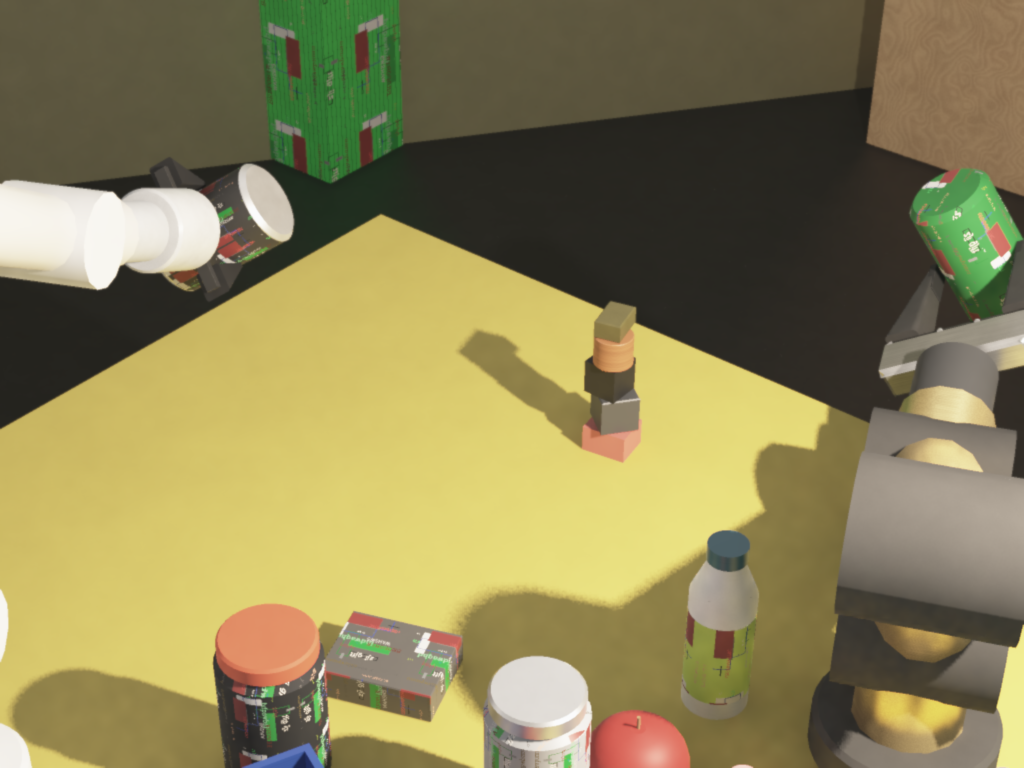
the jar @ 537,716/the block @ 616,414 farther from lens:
the block
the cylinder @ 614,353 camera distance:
1.54 m
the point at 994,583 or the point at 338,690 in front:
the point at 994,583
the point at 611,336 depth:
1.54 m
